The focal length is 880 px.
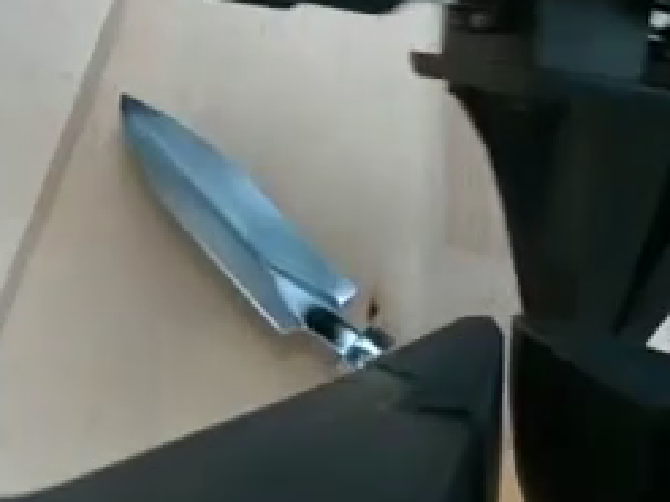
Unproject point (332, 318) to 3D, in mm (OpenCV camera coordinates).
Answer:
(0, 15, 193)

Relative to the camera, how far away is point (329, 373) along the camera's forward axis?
0.194 metres

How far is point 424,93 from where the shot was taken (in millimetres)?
255

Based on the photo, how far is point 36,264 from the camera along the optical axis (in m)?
0.183

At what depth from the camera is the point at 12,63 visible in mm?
207

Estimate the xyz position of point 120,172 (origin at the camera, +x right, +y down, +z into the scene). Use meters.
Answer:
(-0.047, -0.018, 0.202)

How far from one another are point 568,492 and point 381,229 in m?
0.151

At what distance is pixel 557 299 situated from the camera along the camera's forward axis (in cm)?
16.6

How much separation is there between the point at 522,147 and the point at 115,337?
8.9 centimetres

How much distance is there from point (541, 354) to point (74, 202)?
13.2 cm

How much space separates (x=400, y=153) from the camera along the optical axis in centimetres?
23.8

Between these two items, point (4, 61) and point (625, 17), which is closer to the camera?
point (625, 17)

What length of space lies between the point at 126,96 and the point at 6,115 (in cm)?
2.6

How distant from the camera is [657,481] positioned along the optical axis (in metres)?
0.061

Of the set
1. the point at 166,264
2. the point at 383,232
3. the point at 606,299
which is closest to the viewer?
the point at 606,299

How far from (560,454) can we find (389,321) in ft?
0.430

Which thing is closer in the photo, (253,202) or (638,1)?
(638,1)

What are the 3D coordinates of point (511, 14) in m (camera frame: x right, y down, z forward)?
(0.031, -0.041, 0.150)

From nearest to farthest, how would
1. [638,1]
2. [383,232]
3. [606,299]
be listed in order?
[638,1] < [606,299] < [383,232]

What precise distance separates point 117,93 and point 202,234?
0.047 metres

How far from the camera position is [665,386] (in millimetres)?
71

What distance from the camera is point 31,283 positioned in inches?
7.11

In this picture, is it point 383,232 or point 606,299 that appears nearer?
point 606,299
